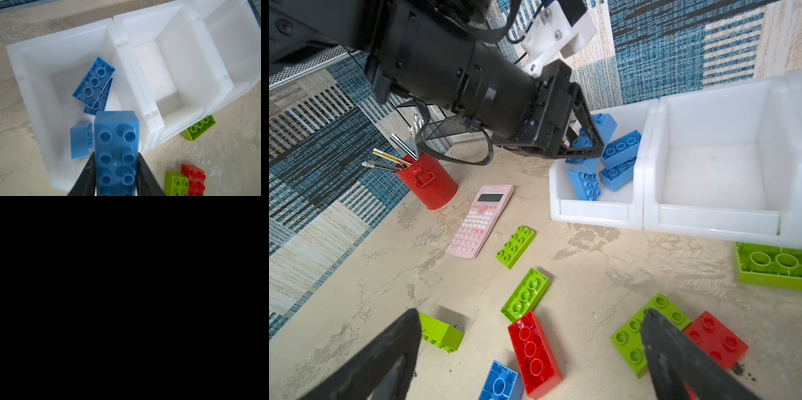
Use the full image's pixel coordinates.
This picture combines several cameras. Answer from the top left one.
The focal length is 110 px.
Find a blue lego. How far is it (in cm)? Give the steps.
Location: (116, 136)
Edge pixels: (94, 153), (137, 153)
Span in the image = 137 - 94 = 43 px
Real span ~ 2.9 cm
Depth = focal length * real span / span in the image = 110 * 2.9 / 43 = 7.4 cm
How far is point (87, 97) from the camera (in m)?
0.15
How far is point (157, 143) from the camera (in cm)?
16.6
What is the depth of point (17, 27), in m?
0.19
